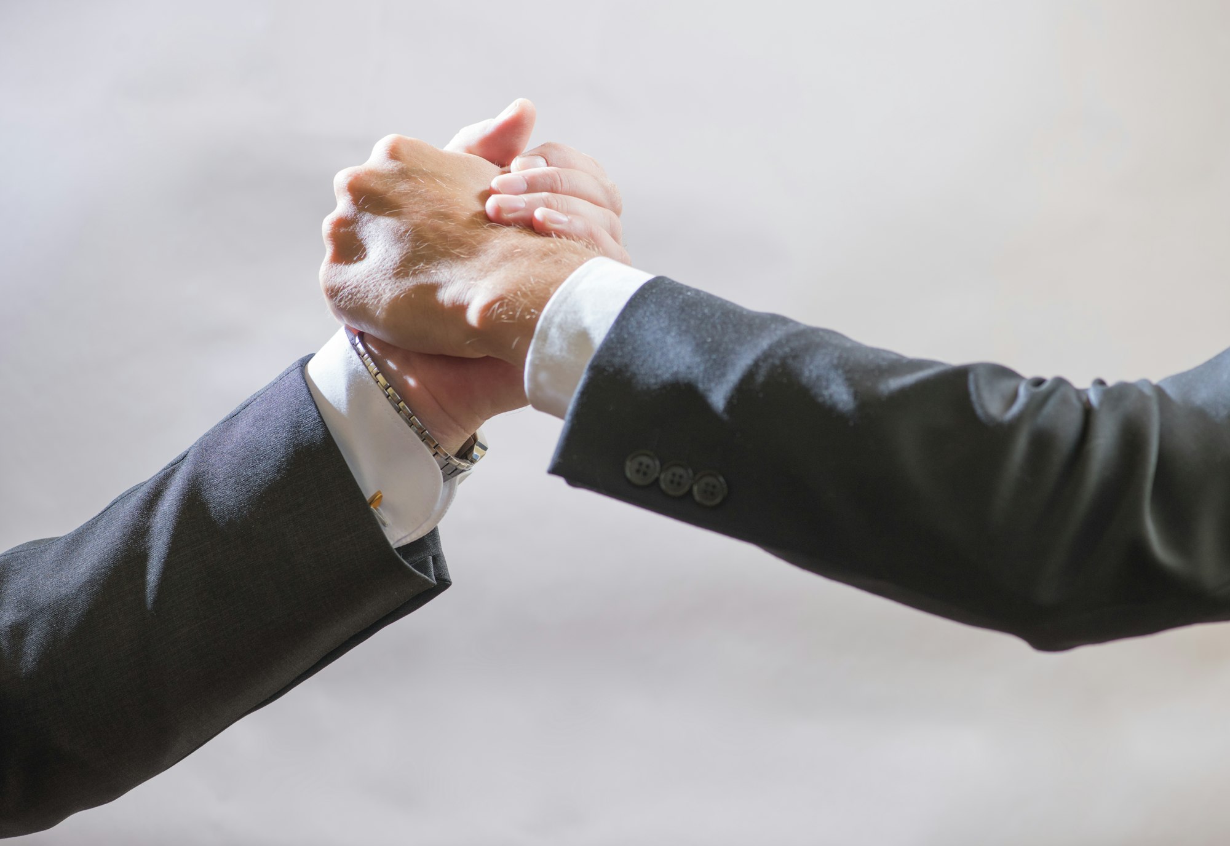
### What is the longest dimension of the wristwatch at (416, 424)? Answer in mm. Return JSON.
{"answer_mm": 79}

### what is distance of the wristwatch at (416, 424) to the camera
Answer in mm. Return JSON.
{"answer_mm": 577}

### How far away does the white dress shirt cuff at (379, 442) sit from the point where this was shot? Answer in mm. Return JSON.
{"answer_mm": 565}

